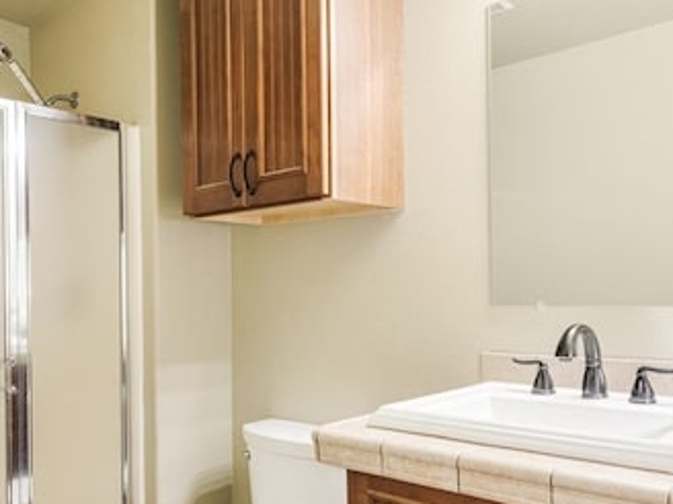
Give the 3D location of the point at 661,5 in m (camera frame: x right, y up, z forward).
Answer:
(0.69, 0.52, 1.39)

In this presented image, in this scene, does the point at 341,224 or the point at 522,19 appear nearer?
the point at 522,19

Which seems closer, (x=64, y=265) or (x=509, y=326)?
(x=509, y=326)

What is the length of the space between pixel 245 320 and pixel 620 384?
130 centimetres

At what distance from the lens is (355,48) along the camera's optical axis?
1649 mm

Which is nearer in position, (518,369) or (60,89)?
(518,369)

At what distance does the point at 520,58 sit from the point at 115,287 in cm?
146

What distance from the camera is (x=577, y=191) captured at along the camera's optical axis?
4.87 feet

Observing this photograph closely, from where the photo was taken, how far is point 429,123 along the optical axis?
1728 millimetres

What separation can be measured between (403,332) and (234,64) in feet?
2.90

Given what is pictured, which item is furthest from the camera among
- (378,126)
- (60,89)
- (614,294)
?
(60,89)

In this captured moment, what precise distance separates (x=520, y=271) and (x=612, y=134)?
37cm

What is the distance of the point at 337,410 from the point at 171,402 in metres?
0.58

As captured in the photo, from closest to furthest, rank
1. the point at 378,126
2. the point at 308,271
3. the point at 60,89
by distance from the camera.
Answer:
the point at 378,126 → the point at 308,271 → the point at 60,89

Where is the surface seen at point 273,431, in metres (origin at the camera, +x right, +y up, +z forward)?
(-0.19, -0.54, 1.89)

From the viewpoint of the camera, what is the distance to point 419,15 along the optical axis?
5.77 ft

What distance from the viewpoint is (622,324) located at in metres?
1.38

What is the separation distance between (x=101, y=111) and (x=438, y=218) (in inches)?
55.6

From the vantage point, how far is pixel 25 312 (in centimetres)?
196

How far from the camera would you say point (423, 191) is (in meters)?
1.74

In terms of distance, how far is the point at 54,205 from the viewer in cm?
206

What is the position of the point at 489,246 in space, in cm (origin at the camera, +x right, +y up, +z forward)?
(38, 1, 160)

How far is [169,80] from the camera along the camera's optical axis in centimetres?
222
